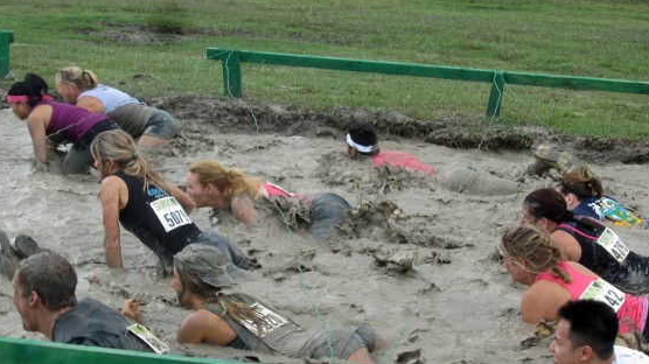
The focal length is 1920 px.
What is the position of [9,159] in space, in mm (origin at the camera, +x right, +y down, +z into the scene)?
(-3267, -236, 19926)

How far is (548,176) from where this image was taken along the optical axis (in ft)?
64.1

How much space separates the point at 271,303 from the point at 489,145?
9.95 m

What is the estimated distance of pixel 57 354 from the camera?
7.61 meters

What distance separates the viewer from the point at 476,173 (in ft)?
62.3

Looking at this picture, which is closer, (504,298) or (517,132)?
(504,298)

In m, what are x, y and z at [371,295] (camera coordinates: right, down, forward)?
(0.33, 0.80, 13.42)

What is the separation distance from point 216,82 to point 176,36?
9438mm

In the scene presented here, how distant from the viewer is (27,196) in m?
17.5

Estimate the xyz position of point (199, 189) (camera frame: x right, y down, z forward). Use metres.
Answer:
(-0.99, 0.06, 15.19)

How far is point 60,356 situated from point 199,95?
16997 mm

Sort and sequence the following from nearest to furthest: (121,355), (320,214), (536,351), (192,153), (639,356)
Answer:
(121,355)
(639,356)
(536,351)
(320,214)
(192,153)

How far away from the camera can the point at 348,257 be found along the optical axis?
48.9ft

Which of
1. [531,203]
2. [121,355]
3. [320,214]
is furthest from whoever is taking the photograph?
[320,214]

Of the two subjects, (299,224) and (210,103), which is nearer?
(299,224)

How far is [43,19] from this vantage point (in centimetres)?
3769

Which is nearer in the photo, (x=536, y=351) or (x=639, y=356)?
(x=639, y=356)

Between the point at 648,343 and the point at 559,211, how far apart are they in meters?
2.35

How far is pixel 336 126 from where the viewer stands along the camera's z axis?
23202 mm

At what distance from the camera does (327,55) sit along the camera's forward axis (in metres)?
32.1

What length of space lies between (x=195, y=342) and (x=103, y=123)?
8.51m

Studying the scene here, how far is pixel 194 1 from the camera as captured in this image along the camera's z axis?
46.1 metres

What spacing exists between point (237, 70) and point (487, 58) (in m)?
9.91
